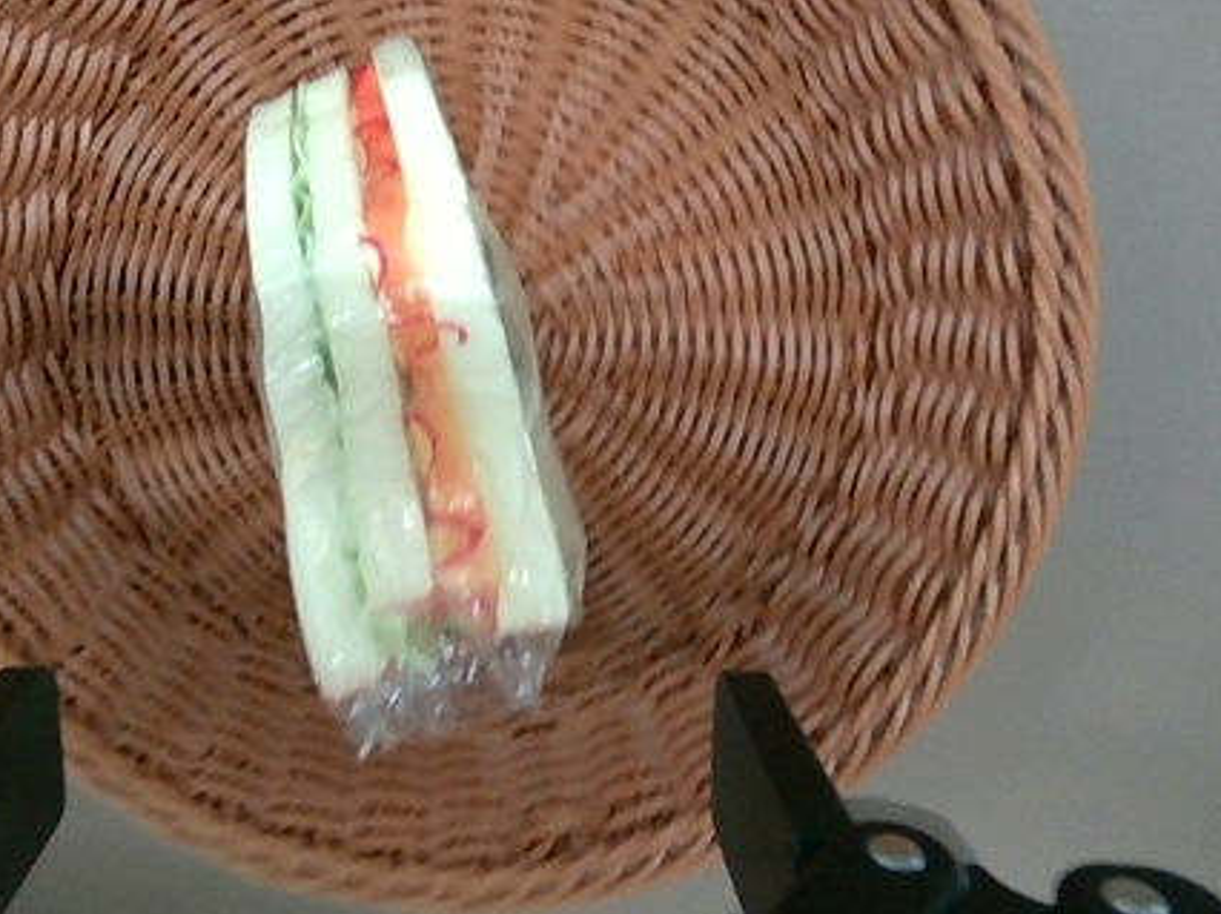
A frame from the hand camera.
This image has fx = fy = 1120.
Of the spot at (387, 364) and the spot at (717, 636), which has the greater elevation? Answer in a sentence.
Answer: The spot at (387, 364) is higher.
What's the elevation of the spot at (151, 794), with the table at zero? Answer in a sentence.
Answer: It's 0.054 m up.
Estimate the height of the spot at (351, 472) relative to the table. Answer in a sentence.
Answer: Its height is 0.111 m.
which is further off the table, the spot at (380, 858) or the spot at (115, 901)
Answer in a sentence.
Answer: It's the spot at (380, 858).
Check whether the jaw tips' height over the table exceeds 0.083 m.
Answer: Yes.
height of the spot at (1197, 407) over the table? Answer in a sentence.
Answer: It's 0.000 m up.
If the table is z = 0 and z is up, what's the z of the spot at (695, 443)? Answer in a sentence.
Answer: Its height is 0.016 m.
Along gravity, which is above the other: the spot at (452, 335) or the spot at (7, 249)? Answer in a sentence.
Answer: The spot at (452, 335) is higher.
